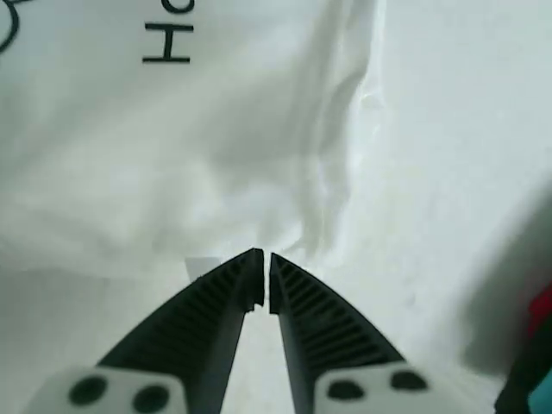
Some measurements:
> How far does the spot at <323, 173> lie from the point of view of this shot, in centimetres?
18.7 cm.
> What is the distance between the camera and the spot at <442, 266>, in centimetres?
19.5 cm.
> Is the spot at <131, 110> out past 14 cm from the camera?
Yes.
> Say whether the spot at <19, 61> is located less than 9 cm from the camera that shot this.
No.
> What's the spatial distance between the spot at <283, 59> and the spot at <442, 266>, in centimetres?
12.7 cm.
> How far is the spot at <57, 116> from where the picture was taken, in centimetres?
17.5 cm.
> In this picture, how far from the camera is the spot at <279, 96>, in centimetres?
18.1 cm.
> Let me know whether the spot at <283, 59> is farther from the camera than 35 cm.
No.
